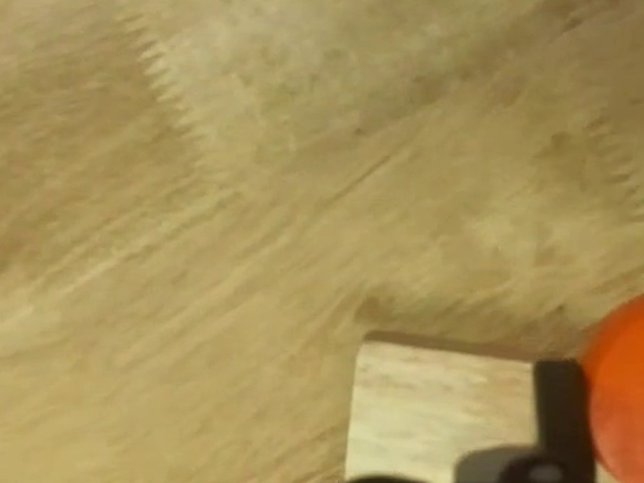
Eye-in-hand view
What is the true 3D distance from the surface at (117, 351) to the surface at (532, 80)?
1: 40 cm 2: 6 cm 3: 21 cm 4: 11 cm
4
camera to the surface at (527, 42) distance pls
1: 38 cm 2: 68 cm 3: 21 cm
3
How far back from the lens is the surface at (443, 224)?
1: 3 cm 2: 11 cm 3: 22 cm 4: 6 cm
3
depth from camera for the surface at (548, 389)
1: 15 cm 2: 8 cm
1
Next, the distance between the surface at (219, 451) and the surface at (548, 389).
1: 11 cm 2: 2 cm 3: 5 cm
1
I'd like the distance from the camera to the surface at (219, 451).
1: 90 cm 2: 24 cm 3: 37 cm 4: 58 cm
2
